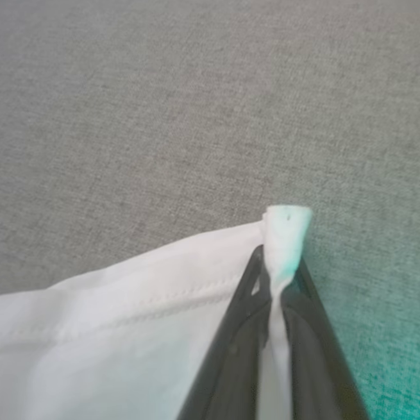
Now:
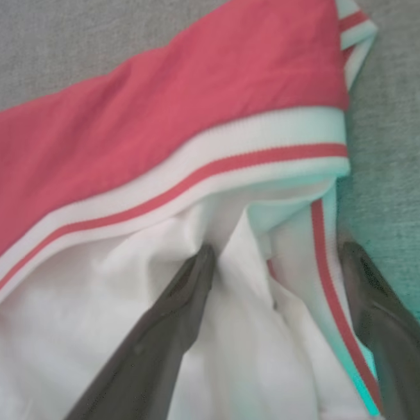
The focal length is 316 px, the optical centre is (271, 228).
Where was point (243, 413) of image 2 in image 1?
out of view
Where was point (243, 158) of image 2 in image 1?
out of view
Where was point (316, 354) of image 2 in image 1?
out of view
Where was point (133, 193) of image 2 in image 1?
out of view
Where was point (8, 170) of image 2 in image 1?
out of view
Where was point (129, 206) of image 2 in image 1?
out of view
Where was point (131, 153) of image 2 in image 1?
out of view
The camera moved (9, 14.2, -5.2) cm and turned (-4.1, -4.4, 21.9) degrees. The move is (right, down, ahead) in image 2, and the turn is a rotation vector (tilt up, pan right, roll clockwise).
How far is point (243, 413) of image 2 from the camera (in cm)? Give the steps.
In image 1: out of view, so can't triangulate
Depth by eye ≈ 9.6 cm
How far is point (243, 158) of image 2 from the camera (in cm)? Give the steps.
In image 1: out of view, so can't triangulate
Depth by eye ≈ 8.9 cm
